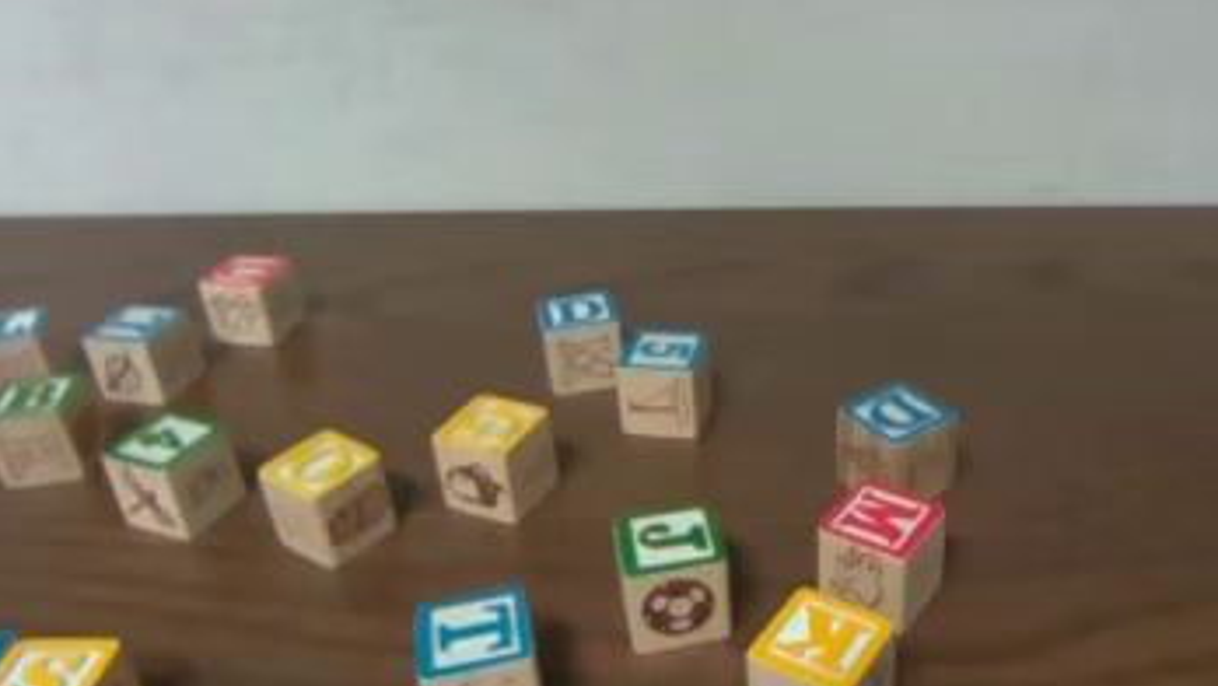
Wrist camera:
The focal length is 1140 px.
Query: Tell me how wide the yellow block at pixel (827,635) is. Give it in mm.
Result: 29 mm
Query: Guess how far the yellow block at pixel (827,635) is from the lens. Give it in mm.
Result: 300 mm
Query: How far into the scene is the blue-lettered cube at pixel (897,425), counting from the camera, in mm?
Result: 383 mm
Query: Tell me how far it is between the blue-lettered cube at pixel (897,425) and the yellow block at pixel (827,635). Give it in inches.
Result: 4.0 in
